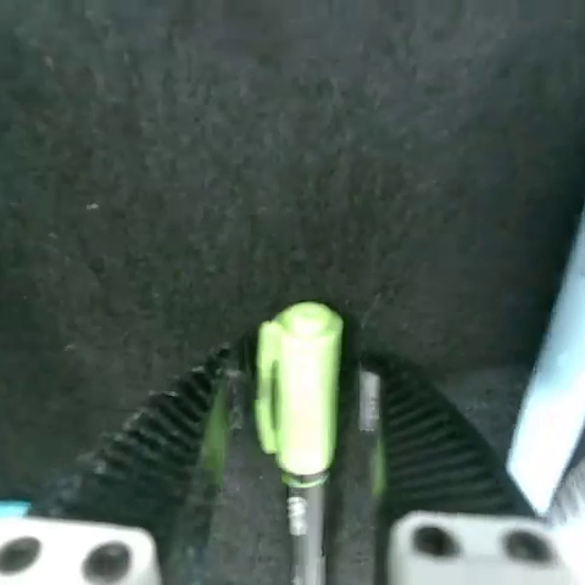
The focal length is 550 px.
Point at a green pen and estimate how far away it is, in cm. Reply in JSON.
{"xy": [299, 344], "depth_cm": 11.5}
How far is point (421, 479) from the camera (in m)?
0.090
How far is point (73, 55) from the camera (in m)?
0.094
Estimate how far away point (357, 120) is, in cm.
9.8
